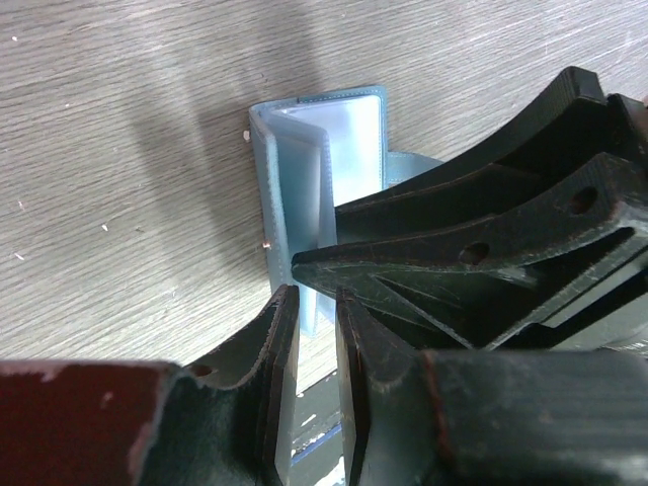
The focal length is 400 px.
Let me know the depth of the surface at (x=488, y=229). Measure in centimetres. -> 12.2 centimetres
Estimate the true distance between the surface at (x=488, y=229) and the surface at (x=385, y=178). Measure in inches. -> 5.3 inches
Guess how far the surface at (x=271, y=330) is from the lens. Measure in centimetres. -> 9.5 centimetres
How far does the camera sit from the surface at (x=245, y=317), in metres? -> 0.243 metres
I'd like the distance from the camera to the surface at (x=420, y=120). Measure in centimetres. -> 26.3 centimetres
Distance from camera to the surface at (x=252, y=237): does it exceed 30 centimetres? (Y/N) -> N
